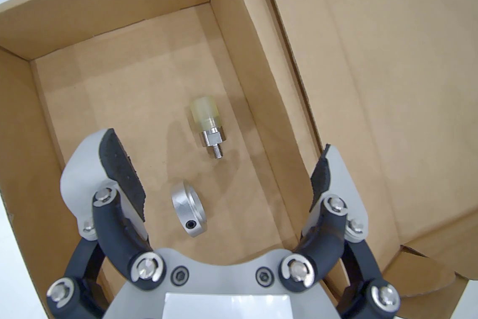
**Question:** From this photo, how wide is the cream-capped bolt at 203,108?
**Answer:** Approx. 2.2cm.

**Question:** Length of the cream-capped bolt at 203,108?
**Answer:** Approx. 6.2cm.

